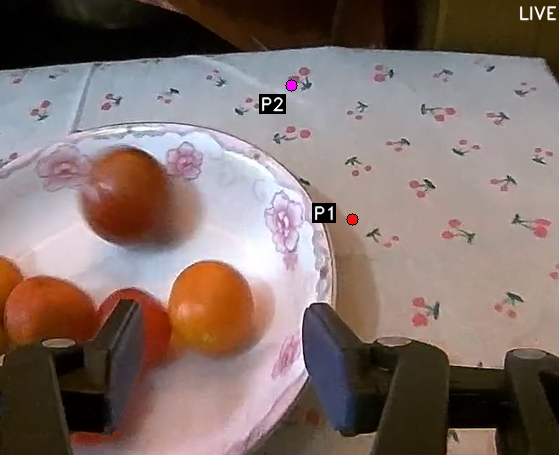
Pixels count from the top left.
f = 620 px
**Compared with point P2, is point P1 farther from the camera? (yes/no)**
No

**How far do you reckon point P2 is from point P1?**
100 mm

